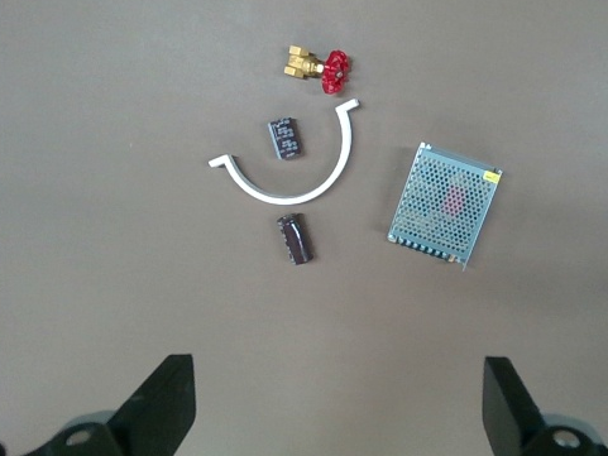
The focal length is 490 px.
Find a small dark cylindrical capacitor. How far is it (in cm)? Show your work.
Location: (293, 231)
Endpoints: (288, 215), (302, 262)
Apparent span = √((302 − 288)² + (262 − 215)²) = 49 px
Actual span ≈ 6.2 cm
Distance from the camera = focal length × actual span / apparent span = 490 × 6.2 / 49 = 62.0 cm
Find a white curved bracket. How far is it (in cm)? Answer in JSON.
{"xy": [282, 200], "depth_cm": 60.8}
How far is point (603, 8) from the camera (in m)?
0.570
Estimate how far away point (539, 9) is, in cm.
57.4
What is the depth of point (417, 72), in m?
0.595
